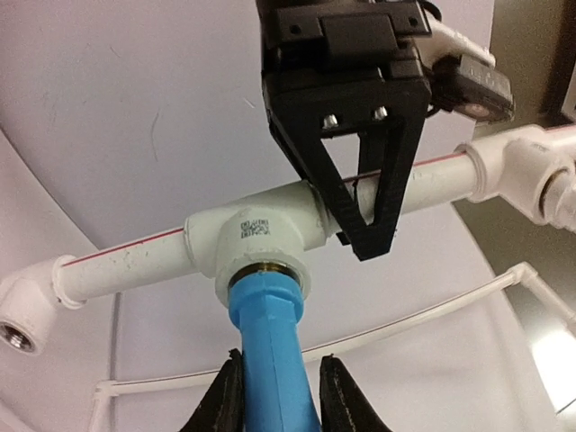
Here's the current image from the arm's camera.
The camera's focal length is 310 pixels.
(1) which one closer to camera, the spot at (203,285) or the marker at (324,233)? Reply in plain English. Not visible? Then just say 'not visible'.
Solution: not visible
(2) depth check: the spot at (430,338) vs the spot at (50,324), which is farther
Reply in plain English.
Solution: Of the two, the spot at (430,338) and the spot at (50,324), the farther is the spot at (430,338).
(3) How far away does the spot at (238,367) sit from the point where this was shot? Round it. Reply in plain English.
Solution: From where the picture was taken, the spot at (238,367) is about 3 inches away.
(4) What is the depth value of the tee fitting at (256,236)? Round it. Reply in plain English. Not visible? Then just say 'not visible'.
Solution: The camera is separated from the tee fitting at (256,236) by 4 inches.
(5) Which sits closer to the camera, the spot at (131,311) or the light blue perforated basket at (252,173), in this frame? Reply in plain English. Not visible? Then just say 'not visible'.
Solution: not visible
